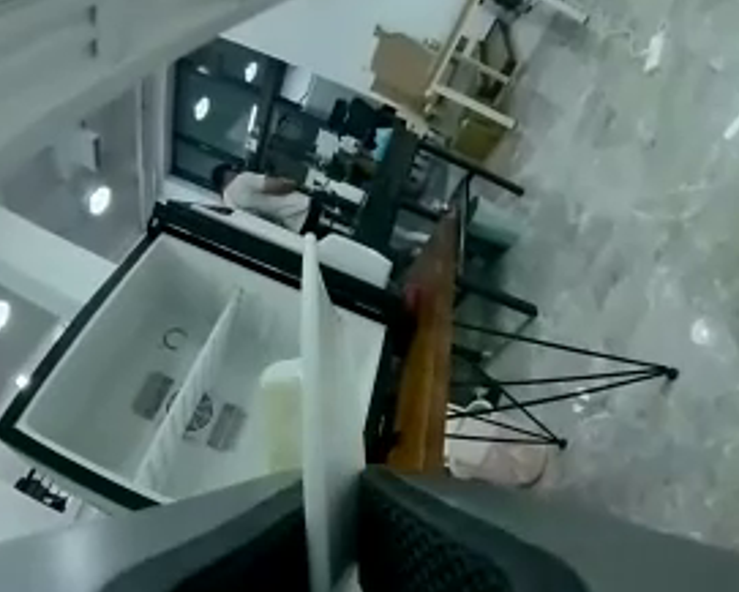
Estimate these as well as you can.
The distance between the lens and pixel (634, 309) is 1.43 meters.
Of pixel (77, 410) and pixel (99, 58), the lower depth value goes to pixel (77, 410).
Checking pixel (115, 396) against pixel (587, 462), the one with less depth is pixel (115, 396).
